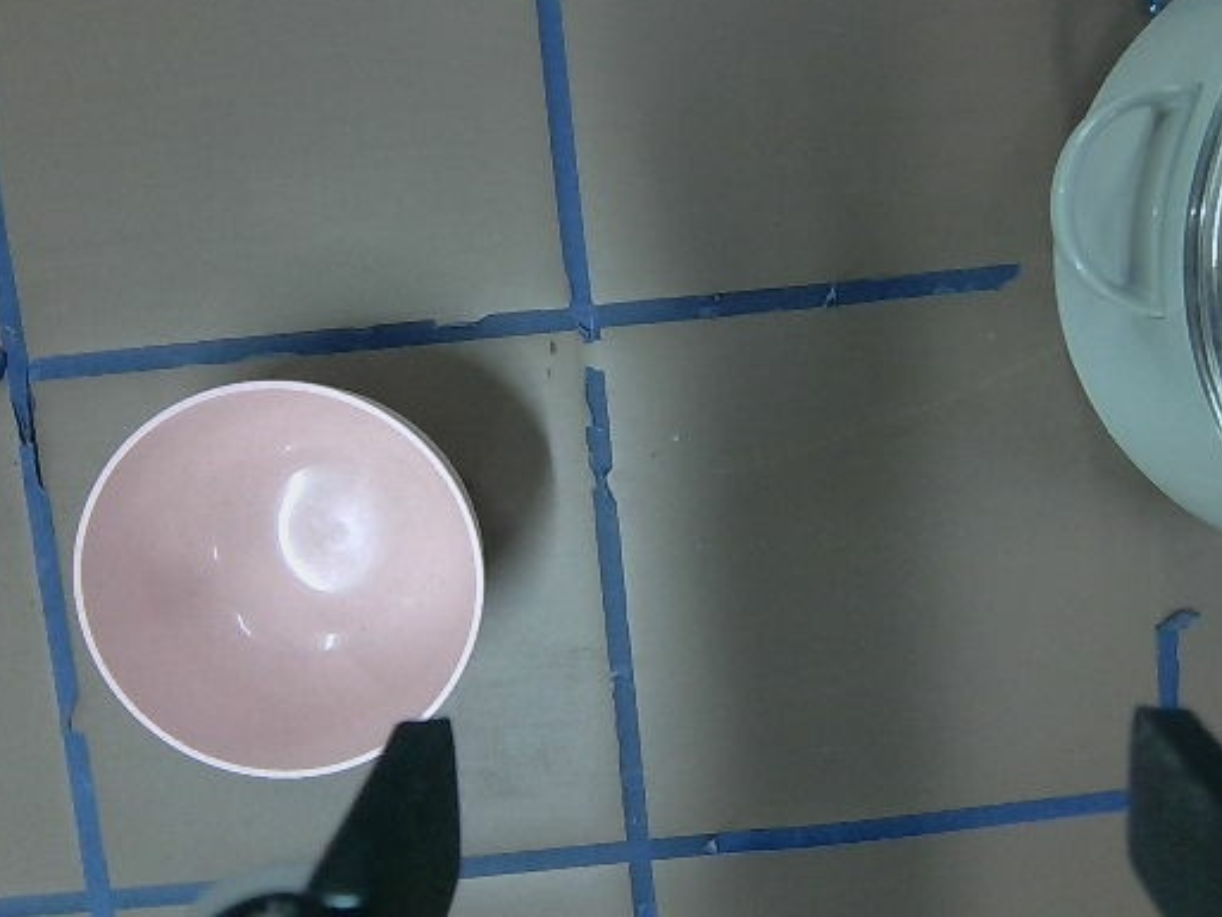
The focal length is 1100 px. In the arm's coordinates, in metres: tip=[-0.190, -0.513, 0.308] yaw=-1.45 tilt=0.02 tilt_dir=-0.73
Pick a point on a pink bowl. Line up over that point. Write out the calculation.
Pink bowl: at (277, 558)
Spot straight below the gripper: (719, 416)
Offset right in the picture ≈ -0.186 m
Offset up in the picture ≈ -0.056 m
Picture right, in the arm's axes = (cos(yaw), sin(yaw)) = (cos(-1.45), sin(-1.45)) = (0.121, -0.993)
Picture up, in the arm's axes = (-sin(yaw), cos(yaw)) = (0.993, 0.121)
Move = offset right × picture right + offset up × picture up = -0.186 × (0.121, -0.993) + (-0.056) × (0.993, 0.121) = (-0.078, 0.178) m
Goal = tip + move = (-0.190, -0.513) + (-0.078, 0.178) = (-0.268, -0.335) m
Distance to move = √((-0.078)² + 0.178²) = 0.194 m
Lined up before the move (within 0.02 m)? 0.194 ≥ 0.02, so no
